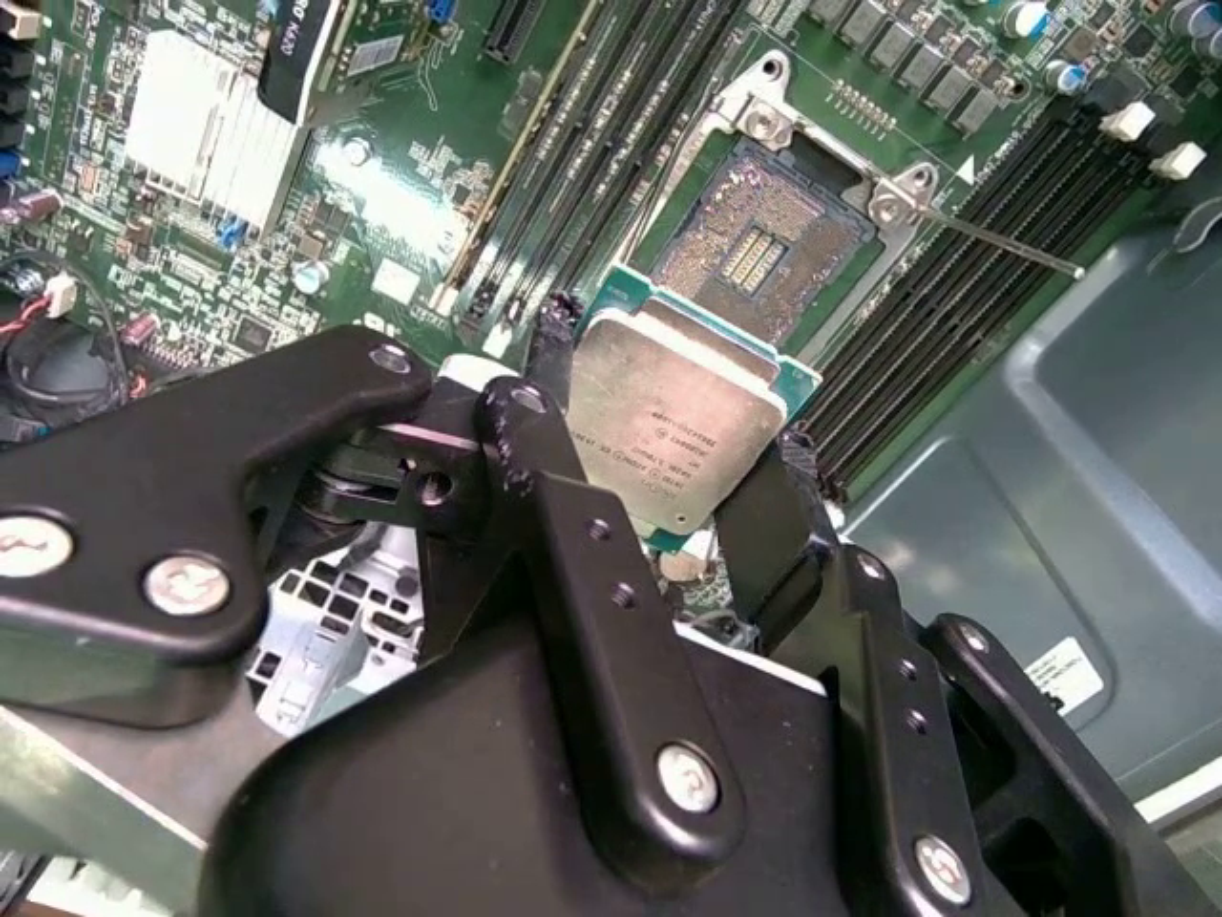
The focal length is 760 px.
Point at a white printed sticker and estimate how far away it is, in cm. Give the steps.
Pixel: (1062, 673)
Opposite edges: (1048, 652), (1081, 701)
Span in the image = √((1081 - 1048)² + (701 - 652)²) = 59 px
True span ≈ 1.4 cm
Depth = focal length · true span / span in the image = 760 · 1.4 / 59 = 18.0 cm
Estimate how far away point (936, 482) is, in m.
0.258
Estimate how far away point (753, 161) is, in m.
0.222
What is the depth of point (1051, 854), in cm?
9.0
